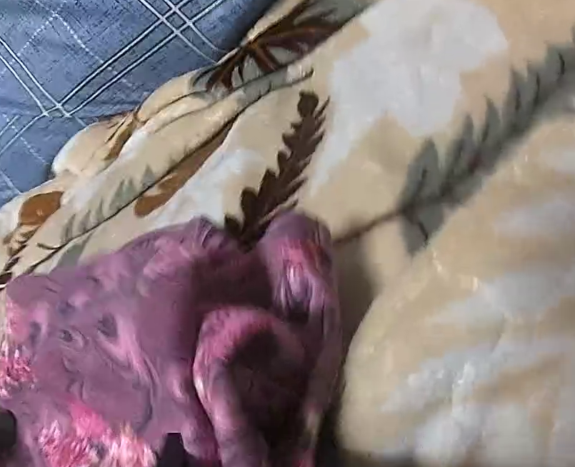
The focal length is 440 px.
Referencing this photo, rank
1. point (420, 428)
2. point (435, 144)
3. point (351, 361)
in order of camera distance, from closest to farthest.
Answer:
point (420, 428) < point (351, 361) < point (435, 144)

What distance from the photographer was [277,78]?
258 millimetres

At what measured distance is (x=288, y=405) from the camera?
0.360 feet

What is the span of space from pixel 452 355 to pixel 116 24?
0.334m

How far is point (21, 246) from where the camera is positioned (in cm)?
38.9

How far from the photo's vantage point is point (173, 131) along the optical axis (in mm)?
291

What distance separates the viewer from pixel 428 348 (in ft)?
0.337

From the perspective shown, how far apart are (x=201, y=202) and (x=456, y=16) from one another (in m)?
0.165

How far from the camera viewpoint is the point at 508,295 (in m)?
0.099

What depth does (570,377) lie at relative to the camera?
86 mm

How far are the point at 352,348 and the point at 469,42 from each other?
0.147 m

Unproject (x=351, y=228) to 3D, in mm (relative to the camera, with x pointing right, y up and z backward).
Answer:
(23, 2, -160)

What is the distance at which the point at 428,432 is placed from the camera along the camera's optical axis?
3.69 inches

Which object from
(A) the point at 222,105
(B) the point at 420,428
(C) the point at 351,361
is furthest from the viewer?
(A) the point at 222,105

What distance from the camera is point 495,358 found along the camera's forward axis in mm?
95

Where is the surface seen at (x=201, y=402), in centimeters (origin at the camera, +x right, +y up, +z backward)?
(-2.2, -4.2, -10.3)

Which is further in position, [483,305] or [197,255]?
[197,255]

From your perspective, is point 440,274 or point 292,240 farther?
point 292,240

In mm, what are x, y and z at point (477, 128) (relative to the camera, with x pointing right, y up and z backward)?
(71, 42, -152)

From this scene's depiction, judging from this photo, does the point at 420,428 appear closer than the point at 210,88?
Yes

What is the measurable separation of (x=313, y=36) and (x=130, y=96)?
0.178 m

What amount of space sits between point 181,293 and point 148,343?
0.017 metres
